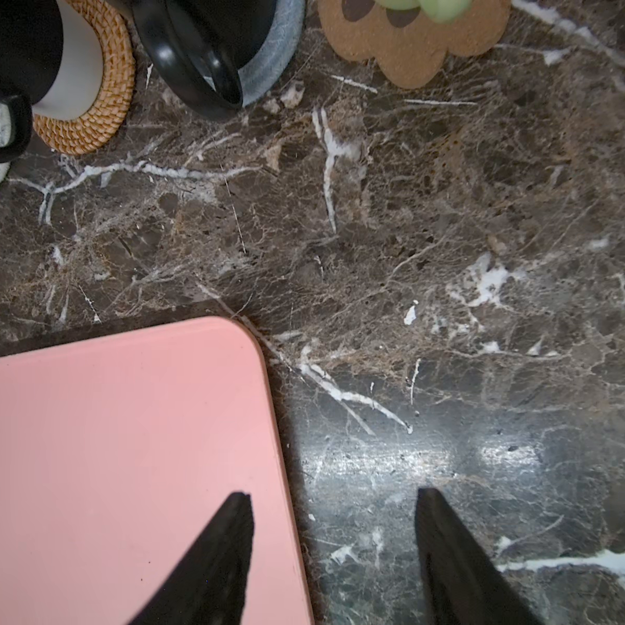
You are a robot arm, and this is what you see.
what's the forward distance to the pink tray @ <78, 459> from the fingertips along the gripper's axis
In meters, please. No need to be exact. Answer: 0.15 m.
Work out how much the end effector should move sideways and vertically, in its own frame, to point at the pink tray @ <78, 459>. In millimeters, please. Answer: Move 213 mm to the left and 150 mm down.
